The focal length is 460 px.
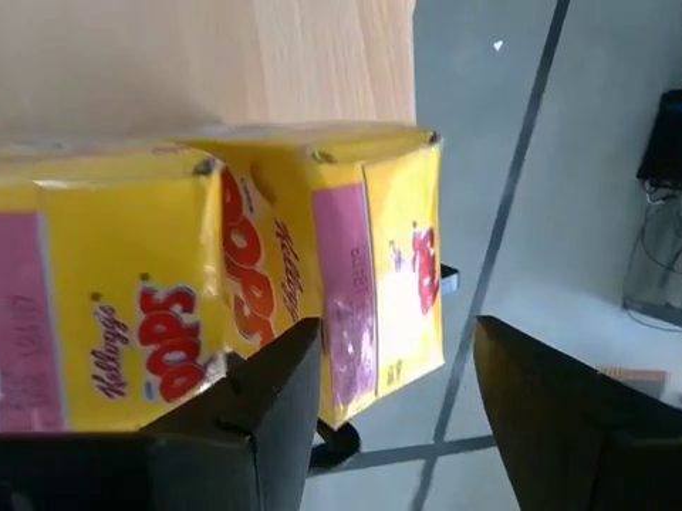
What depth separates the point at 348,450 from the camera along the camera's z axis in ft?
1.461

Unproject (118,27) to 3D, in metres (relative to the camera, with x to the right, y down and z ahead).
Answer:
(-0.084, -0.086, 0.177)

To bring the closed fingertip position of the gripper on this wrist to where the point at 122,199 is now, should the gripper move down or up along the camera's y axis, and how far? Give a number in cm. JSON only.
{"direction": "up", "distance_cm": 3.0}

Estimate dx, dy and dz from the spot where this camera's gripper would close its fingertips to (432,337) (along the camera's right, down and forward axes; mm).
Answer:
(10, 4, 19)

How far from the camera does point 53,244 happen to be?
9.2 cm

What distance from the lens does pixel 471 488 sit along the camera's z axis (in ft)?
7.307

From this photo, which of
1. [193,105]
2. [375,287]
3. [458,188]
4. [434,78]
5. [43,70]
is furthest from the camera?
[458,188]

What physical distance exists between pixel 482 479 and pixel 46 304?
2.551 meters

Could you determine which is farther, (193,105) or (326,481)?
(326,481)

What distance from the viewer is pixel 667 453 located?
0.154 ft

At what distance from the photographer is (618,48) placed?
2002mm

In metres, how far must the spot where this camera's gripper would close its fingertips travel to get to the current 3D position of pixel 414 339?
0.016

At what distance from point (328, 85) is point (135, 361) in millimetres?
168

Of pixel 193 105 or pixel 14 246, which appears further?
pixel 193 105

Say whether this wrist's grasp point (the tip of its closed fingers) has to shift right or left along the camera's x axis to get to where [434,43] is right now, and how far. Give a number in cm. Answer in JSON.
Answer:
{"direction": "right", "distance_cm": 28.5}

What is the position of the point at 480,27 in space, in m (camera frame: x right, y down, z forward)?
(0.480, -0.781, 1.557)

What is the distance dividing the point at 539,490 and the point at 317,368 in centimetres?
4.6

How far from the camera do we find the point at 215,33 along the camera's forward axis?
7.67 inches

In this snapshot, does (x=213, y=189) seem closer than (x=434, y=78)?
Yes

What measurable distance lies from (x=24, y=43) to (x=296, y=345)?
15.5 cm

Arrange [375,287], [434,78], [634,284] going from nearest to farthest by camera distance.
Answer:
[375,287] → [434,78] → [634,284]

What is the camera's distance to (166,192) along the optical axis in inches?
4.00

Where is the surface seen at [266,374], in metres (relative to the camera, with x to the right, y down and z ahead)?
(-0.012, 0.019, 0.075)

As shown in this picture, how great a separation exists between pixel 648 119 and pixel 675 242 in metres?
0.819

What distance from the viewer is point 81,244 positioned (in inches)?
3.71

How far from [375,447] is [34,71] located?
6.005ft

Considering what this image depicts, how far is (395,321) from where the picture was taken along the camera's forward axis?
0.387ft
